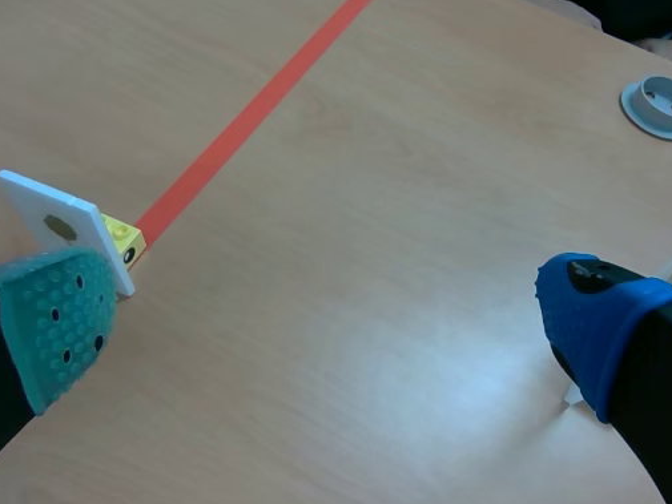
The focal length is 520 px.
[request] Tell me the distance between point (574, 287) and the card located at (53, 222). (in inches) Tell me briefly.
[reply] 11.5 inches
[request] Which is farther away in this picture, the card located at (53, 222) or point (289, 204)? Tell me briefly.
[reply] Farther: point (289, 204)
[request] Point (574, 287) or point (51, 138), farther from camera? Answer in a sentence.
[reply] Point (51, 138) is the farther one.
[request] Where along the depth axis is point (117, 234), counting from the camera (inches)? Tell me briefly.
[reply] Depth: 13.8 inches.
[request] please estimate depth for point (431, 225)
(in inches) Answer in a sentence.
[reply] It's 15.9 inches away.
